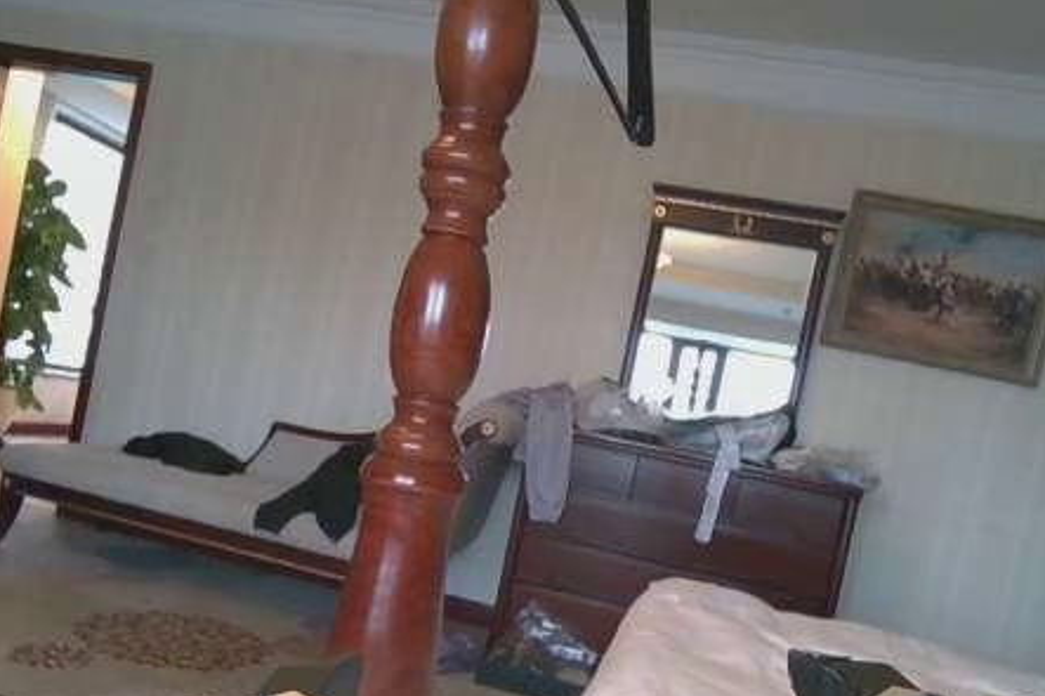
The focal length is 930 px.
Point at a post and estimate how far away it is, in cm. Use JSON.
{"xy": [489, 17], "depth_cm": 73.7}
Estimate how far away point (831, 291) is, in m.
3.598
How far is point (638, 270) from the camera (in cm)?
374.0
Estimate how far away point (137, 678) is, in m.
2.444
